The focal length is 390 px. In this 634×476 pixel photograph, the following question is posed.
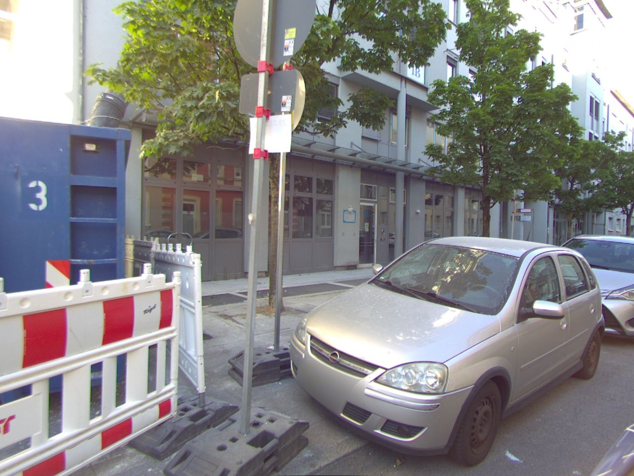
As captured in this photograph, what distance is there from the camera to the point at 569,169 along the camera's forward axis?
16825 millimetres

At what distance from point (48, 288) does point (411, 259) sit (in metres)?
3.08

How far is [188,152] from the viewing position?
9.68m

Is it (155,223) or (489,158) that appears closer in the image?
(155,223)

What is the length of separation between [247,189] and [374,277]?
7.40 meters

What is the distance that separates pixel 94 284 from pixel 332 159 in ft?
32.6

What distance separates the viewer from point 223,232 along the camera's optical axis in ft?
33.9

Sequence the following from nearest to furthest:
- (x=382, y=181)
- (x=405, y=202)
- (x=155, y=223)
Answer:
1. (x=155, y=223)
2. (x=382, y=181)
3. (x=405, y=202)

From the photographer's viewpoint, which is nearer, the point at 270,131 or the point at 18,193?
the point at 270,131

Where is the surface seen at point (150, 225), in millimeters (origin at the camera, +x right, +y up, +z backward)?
(-3851, 276, -9154)

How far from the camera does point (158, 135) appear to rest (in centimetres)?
525

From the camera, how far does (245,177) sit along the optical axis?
1074 centimetres

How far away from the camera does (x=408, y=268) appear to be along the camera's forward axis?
12.5 feet

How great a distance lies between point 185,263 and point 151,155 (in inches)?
180

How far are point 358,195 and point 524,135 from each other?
18.1 ft

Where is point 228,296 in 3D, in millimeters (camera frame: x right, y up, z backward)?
(-1753, -1115, -7823)

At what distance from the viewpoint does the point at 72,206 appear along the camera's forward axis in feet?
9.85

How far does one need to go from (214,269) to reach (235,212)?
1.54 meters

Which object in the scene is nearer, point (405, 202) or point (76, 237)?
point (76, 237)

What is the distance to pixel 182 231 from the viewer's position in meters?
9.60

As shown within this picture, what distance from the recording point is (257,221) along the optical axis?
2.36m

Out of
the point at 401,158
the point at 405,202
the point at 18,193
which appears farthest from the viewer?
the point at 405,202

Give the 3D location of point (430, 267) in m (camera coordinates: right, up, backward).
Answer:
(1.07, -0.27, -3.67)
